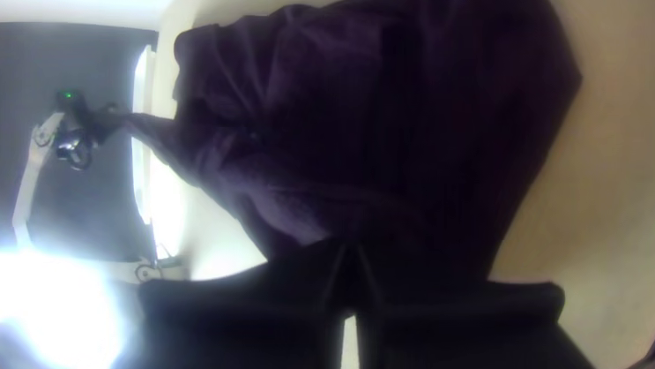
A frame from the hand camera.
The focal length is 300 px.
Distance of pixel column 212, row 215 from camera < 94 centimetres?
Yes.
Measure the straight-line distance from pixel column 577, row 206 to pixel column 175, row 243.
Approximately 72.9 centimetres.
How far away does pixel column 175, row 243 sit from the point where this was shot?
64.4 centimetres from the camera.
